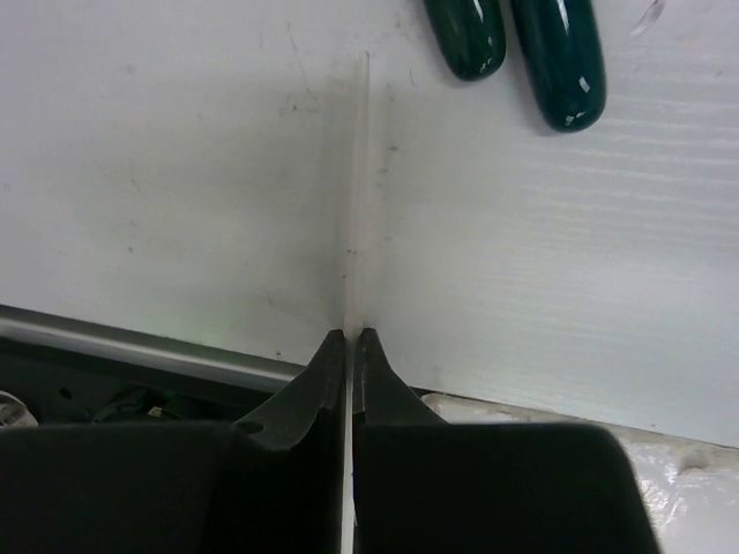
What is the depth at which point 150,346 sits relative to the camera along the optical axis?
17.9 cm

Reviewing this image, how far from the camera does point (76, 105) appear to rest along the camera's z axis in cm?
13.9

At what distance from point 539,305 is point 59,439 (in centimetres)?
12.5

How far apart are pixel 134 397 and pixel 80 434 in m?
0.162

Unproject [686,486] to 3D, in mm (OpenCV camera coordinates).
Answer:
(106, 69, 152)

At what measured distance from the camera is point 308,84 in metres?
0.121

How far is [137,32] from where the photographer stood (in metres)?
0.125

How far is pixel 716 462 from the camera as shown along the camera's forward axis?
0.145m

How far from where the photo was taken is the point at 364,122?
0.123 m

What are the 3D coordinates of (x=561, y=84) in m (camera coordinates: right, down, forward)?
(0.042, -0.043, 0.101)

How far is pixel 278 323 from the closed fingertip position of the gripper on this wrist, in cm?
2.9

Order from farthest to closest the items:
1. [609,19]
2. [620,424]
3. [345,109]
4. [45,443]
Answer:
[620,424] → [345,109] → [609,19] → [45,443]

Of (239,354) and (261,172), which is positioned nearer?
(261,172)

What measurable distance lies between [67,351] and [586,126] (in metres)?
0.209

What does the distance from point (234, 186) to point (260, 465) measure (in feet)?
0.366

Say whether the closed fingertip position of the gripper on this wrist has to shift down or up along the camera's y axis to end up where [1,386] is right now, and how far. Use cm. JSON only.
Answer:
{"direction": "down", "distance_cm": 2.9}

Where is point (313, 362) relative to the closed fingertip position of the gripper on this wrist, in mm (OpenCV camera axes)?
(-9, 1, -38)

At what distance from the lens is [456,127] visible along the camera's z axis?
11.8 centimetres

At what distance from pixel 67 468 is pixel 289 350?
13.2 cm

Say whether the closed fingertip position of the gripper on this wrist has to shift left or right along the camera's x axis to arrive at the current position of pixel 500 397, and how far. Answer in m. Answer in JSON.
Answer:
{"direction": "right", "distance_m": 0.048}

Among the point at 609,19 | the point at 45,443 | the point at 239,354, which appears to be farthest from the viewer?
the point at 239,354

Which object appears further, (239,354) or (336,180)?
(239,354)

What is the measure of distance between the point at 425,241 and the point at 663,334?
0.241 ft

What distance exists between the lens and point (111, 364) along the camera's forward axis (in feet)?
0.610

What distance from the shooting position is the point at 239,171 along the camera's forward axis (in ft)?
0.450

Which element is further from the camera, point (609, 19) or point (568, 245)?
point (568, 245)

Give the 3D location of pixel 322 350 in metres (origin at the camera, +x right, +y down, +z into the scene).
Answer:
(-0.013, 0.018, 0.120)
